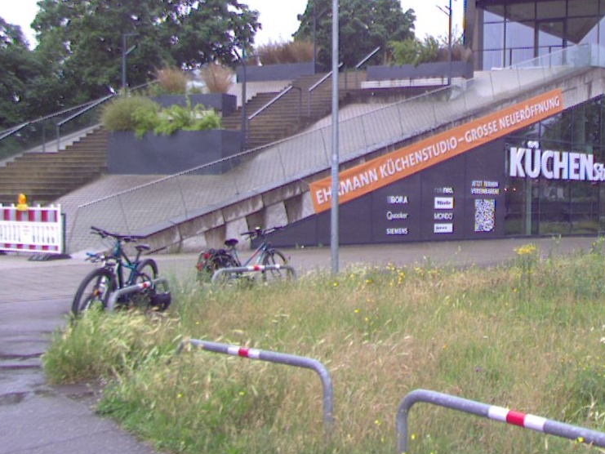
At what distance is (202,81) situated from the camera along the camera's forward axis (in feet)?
98.7

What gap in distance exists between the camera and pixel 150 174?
23605 millimetres

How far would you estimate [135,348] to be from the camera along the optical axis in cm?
692

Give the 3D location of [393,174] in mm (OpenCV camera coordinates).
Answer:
(2672, -1453, 23158)

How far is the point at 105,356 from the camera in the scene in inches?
263

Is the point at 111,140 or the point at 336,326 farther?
the point at 111,140

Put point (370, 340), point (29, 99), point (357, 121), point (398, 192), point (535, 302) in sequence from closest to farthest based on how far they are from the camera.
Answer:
1. point (370, 340)
2. point (535, 302)
3. point (398, 192)
4. point (357, 121)
5. point (29, 99)

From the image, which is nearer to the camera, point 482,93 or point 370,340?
point 370,340

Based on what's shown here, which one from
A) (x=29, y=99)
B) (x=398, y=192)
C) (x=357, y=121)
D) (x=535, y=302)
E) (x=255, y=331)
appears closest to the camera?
(x=255, y=331)

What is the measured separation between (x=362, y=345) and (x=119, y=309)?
2839mm

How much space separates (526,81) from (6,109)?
97.3ft

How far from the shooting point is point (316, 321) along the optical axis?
7.67m

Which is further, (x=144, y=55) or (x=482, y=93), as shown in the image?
(x=144, y=55)

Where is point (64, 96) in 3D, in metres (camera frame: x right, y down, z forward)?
(-14.29, -7.63, 51.35)

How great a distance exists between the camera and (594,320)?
816 centimetres

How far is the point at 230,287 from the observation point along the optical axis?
9827 mm

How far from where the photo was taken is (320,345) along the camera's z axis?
22.2 feet

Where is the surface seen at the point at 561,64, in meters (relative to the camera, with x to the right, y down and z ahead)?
(9.97, -6.00, 30.27)

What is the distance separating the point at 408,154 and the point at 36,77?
29583 millimetres

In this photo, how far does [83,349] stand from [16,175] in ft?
64.0

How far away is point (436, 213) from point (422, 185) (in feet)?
3.46

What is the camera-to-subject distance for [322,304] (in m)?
8.37

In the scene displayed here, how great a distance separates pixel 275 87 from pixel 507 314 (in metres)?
27.3
